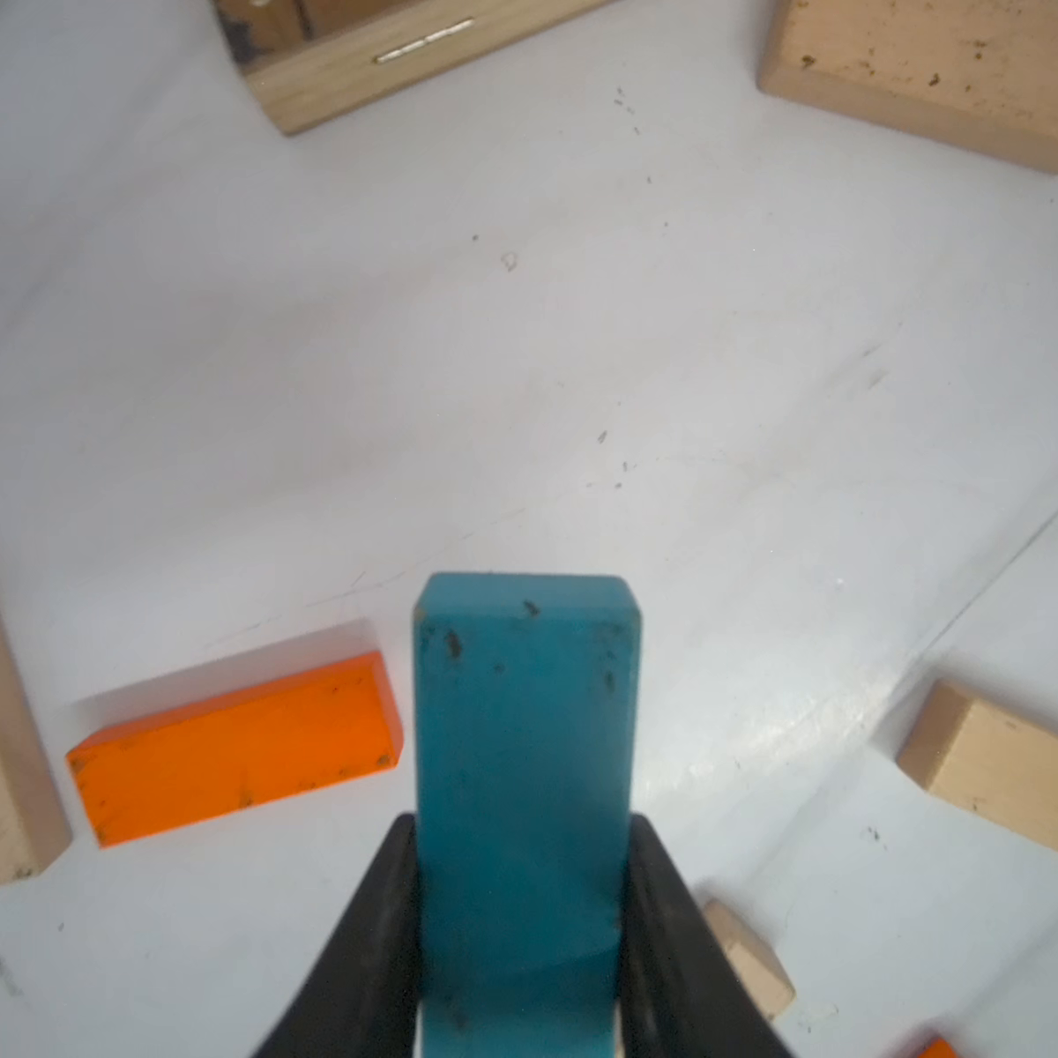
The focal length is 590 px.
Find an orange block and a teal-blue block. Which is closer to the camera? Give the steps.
Orange block: pixel (302, 733), depth ≈ 16.4 cm
Teal-blue block: pixel (525, 644), depth ≈ 7.6 cm
Compare the depths: 7.6 < 16.4
Closer: teal-blue block
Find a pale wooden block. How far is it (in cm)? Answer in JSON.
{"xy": [1008, 78], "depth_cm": 14.4}
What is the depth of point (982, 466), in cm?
17.2
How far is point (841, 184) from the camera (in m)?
0.161
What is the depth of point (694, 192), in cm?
16.0
